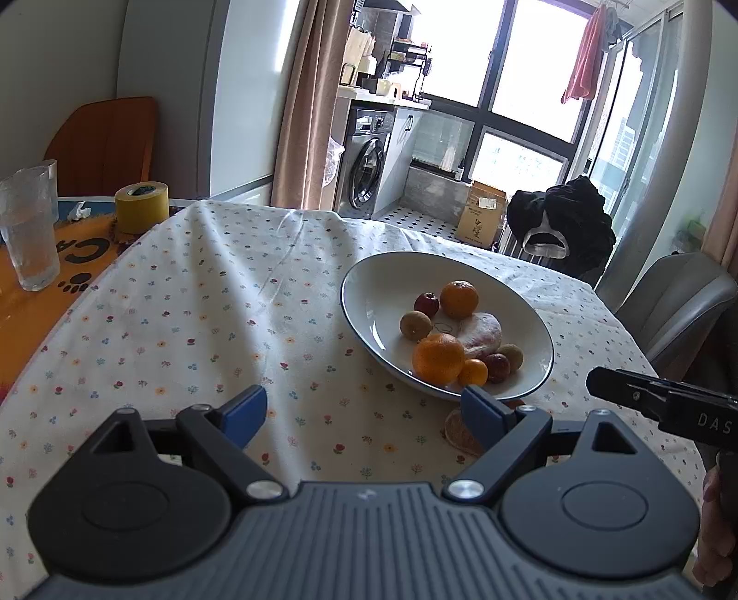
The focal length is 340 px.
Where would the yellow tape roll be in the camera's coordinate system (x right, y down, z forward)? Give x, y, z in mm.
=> (-289, -133, 364)
